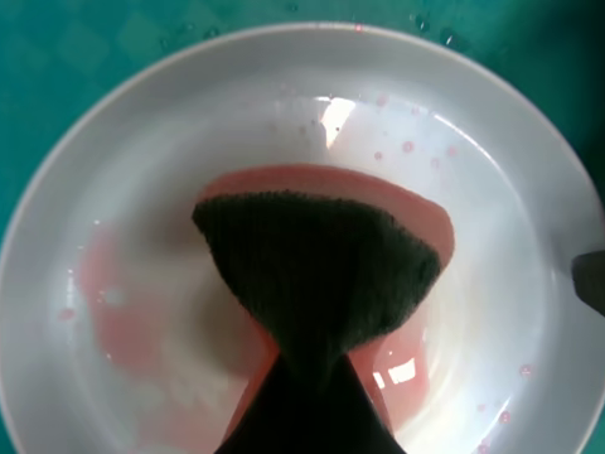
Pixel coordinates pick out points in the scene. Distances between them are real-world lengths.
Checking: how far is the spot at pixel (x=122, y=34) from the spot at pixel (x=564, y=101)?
Estimated: 14.1 centimeters.

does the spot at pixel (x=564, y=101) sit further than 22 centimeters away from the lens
No

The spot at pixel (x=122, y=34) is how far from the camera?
Around 12.4 centimeters.

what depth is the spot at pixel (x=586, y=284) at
Its depth is about 12.3 centimeters.

